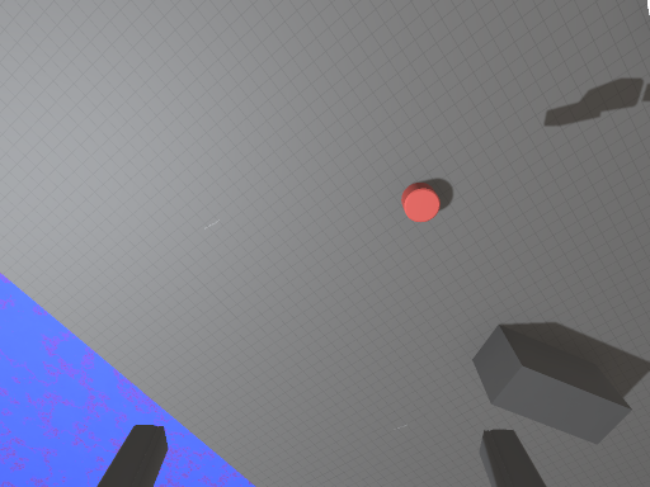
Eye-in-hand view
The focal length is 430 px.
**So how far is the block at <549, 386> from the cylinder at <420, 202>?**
210 mm

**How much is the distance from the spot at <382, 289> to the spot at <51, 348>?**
1427 mm

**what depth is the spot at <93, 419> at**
1564 mm

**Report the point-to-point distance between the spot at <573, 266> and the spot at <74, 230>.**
486 mm

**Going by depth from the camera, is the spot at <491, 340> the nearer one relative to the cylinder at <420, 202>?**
no

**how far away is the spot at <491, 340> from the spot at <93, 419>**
1603 mm

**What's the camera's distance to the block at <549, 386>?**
397 mm

